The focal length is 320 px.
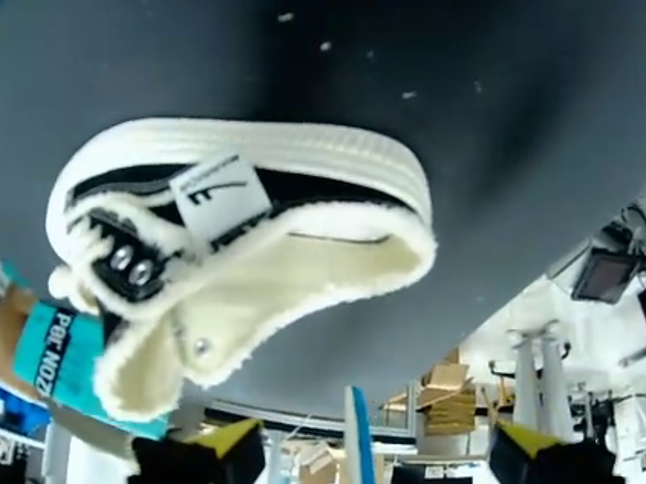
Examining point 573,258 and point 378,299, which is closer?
point 378,299

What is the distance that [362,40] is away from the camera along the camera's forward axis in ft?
0.39

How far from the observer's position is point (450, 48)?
111 mm

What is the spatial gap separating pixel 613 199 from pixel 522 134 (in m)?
0.08

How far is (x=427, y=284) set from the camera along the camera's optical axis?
9.18 inches

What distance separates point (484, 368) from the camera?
2.17 meters

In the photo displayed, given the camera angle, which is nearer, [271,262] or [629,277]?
[271,262]

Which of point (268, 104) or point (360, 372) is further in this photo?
point (360, 372)

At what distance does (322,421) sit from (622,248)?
1.35m

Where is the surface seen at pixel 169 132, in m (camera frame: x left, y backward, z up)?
(0.082, -0.150, 0.061)

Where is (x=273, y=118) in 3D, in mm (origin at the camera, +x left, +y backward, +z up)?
(26, -154, 63)

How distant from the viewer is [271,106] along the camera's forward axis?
14.8 centimetres

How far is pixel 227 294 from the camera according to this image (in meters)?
0.18

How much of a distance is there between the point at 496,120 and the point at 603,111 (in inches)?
2.34

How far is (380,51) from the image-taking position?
0.12m

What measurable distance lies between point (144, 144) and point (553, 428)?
1955 mm

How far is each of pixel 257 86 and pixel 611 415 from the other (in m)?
4.62

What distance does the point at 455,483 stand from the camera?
2.33 m

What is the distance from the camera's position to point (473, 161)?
5.90 inches

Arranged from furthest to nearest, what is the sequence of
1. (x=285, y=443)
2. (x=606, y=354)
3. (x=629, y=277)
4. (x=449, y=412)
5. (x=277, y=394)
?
(x=449, y=412)
(x=606, y=354)
(x=285, y=443)
(x=629, y=277)
(x=277, y=394)

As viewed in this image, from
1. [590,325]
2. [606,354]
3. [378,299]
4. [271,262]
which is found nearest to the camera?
[271,262]

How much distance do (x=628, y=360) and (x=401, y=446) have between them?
259.2cm

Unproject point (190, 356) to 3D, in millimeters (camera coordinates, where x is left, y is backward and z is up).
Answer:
(76, -162, -60)
